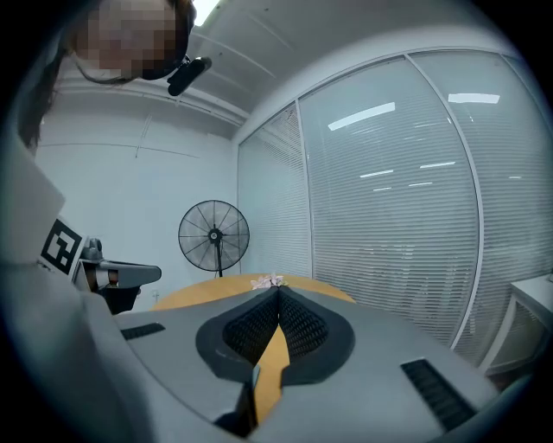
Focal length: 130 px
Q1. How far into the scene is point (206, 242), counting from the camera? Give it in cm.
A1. about 130 centimetres

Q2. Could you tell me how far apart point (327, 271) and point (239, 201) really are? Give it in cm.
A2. about 136 centimetres

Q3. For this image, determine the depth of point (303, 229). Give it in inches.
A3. about 40 inches

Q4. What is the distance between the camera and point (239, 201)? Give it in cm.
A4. about 170 centimetres

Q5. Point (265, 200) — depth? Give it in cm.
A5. about 133 centimetres

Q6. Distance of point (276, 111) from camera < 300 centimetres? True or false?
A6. true

